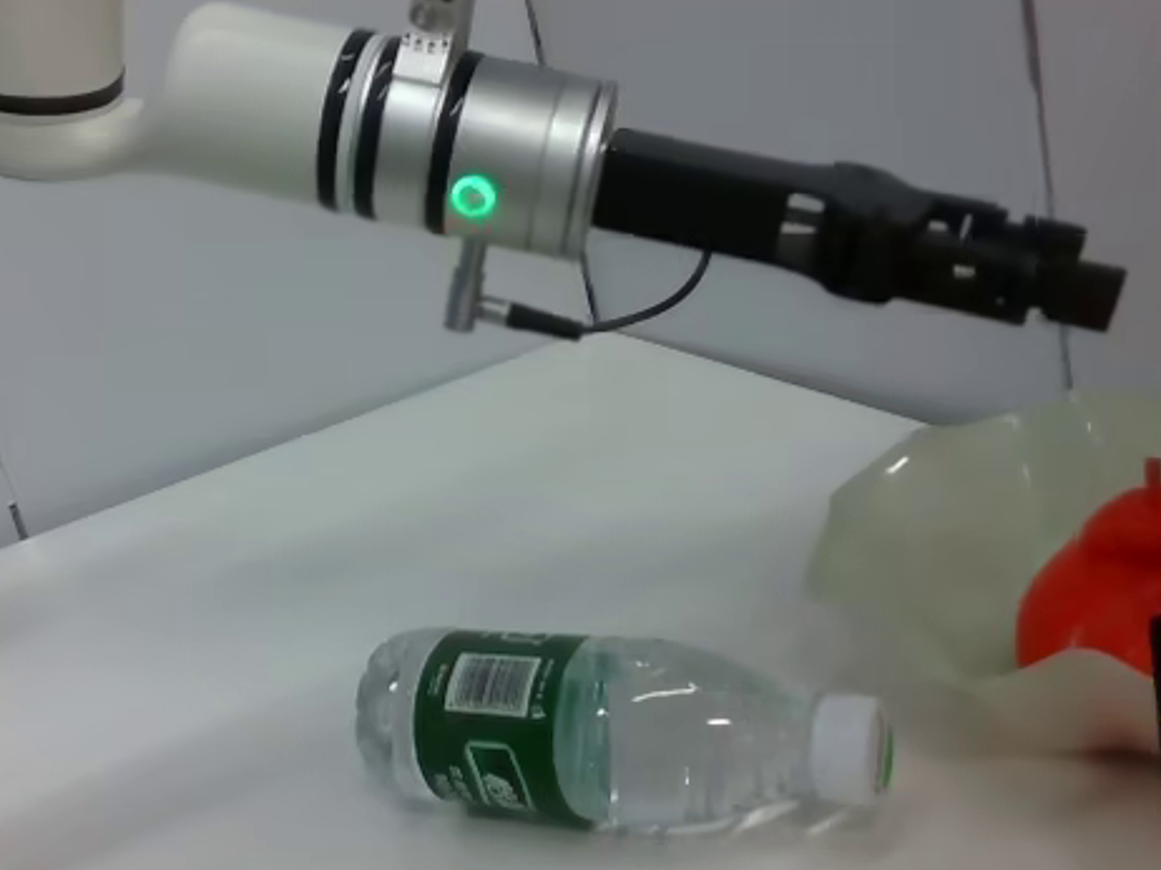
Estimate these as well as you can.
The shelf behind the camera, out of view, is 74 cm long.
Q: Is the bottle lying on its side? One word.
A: Yes
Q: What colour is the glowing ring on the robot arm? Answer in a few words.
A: Bright green
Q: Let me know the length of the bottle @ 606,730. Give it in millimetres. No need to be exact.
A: 183
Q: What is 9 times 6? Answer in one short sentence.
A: Nine times six is 54.
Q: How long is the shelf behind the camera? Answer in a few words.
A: 74 cm
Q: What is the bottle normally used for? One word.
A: Drinking
